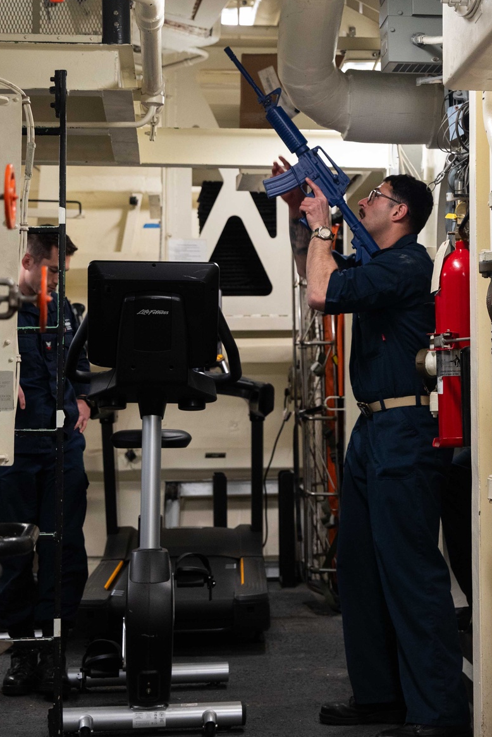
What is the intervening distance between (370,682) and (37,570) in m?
1.74

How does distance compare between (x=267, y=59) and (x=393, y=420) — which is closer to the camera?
(x=393, y=420)

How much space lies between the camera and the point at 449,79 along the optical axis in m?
2.02

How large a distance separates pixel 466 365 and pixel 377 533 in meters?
0.63

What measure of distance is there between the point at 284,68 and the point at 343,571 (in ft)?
6.22

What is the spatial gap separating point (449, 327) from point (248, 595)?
1822mm

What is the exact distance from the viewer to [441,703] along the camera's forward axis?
2.67 metres

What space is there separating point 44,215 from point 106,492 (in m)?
1.75

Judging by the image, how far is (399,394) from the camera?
283 cm

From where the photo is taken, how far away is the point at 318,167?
333cm

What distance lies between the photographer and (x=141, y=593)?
279 centimetres

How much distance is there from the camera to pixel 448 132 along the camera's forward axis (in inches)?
122

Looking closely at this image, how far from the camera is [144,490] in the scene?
2954 mm

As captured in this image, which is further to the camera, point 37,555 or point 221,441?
point 221,441

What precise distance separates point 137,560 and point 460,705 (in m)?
1.11

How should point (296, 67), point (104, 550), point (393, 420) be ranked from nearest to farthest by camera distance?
point (393, 420) < point (296, 67) < point (104, 550)

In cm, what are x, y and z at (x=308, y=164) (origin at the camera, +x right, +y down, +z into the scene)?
(24, -78, 334)

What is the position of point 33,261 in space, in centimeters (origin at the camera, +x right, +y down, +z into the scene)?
(-89, -45, 370)

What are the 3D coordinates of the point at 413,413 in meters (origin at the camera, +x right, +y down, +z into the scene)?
(0.54, 0.14, 2.81)

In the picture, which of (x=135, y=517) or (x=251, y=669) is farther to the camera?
(x=135, y=517)

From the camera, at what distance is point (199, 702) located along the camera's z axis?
3.04m

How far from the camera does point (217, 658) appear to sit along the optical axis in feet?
12.6

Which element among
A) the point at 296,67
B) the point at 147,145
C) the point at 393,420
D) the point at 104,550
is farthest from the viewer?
the point at 104,550
